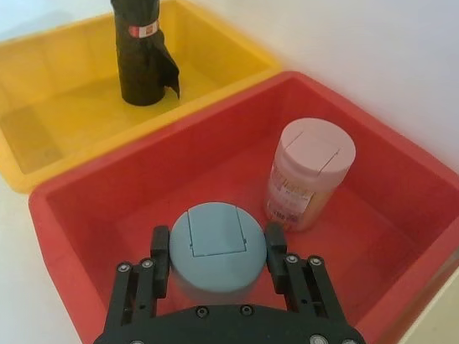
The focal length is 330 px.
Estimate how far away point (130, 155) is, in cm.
22.3
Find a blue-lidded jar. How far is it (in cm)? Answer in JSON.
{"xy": [213, 232], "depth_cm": 17.3}
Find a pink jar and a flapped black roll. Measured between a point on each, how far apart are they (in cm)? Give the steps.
Pink jar: pixel (308, 174), depth ~ 20.9 cm
Flapped black roll: pixel (140, 48), depth ~ 29.9 cm
Offset in the image plane ~ 16.7 cm
Depth offset = 29.9 - 20.9 = 9.0 cm
Straight-line distance = sqrt(offset in the image plane**2 + depth offset**2) = sqrt(16.7**2 + 9.0**2) = 19.0 cm
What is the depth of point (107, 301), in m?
0.226
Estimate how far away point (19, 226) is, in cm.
26.2
